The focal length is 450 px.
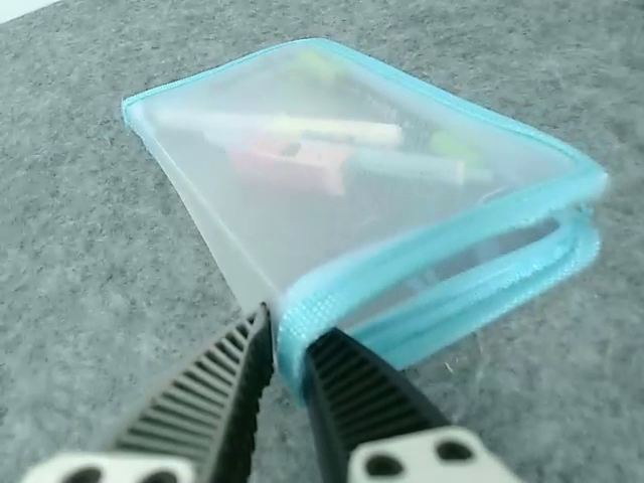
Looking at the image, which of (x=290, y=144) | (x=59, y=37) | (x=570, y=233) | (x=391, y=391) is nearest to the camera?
(x=391, y=391)

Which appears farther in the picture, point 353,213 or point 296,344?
point 353,213

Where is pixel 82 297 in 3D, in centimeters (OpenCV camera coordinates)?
(-10.7, 2.4, 20.4)

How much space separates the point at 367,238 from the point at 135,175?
128 mm

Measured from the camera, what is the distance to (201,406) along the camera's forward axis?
0.293ft

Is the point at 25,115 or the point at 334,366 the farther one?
the point at 25,115

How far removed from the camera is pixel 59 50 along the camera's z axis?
0.958 feet

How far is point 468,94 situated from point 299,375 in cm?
17.0

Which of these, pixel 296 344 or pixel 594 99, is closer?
pixel 296 344

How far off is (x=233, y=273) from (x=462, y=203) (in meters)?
0.098

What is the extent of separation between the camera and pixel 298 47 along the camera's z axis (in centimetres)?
26.3

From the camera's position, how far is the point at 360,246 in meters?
0.180

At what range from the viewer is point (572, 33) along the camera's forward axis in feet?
0.737

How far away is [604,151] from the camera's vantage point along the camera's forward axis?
196 millimetres

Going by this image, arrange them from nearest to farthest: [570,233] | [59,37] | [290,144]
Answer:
[570,233] → [290,144] → [59,37]

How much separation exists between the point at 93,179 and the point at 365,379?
0.197m

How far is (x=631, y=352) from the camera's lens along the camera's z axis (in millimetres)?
161

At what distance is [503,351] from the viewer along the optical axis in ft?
0.551

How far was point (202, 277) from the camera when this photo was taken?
200 mm

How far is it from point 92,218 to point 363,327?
0.154 m

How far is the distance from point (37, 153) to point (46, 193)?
0.031m

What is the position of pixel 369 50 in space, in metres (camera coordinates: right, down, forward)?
(0.027, -0.106, 0.249)

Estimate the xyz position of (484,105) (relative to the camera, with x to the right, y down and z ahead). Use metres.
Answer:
(0.078, -0.067, 0.218)
